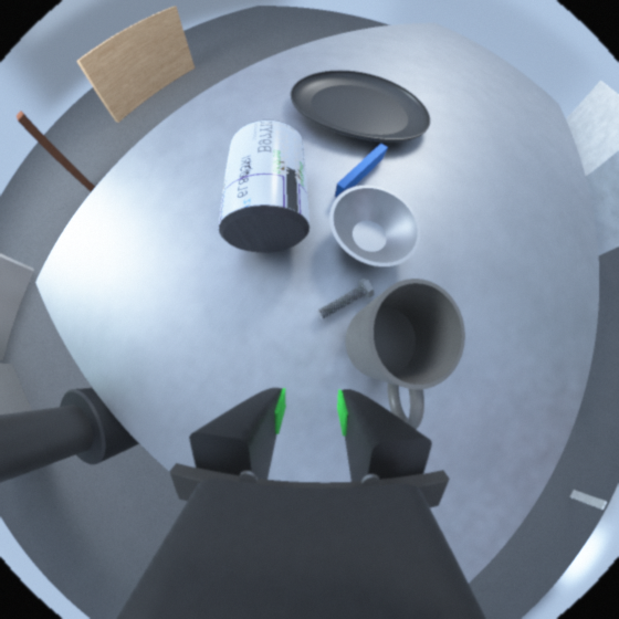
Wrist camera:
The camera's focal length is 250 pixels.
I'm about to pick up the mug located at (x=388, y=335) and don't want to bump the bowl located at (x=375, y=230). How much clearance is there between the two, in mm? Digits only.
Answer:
25
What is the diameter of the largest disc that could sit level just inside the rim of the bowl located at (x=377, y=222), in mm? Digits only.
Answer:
78
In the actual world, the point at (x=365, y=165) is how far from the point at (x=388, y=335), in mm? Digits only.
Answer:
177
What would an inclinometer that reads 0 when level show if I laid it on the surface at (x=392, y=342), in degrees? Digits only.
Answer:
0
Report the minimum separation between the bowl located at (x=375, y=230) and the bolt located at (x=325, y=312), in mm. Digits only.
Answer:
15
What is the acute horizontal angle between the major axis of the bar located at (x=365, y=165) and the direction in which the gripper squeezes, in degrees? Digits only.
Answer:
53
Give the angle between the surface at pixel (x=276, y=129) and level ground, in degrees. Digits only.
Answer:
20
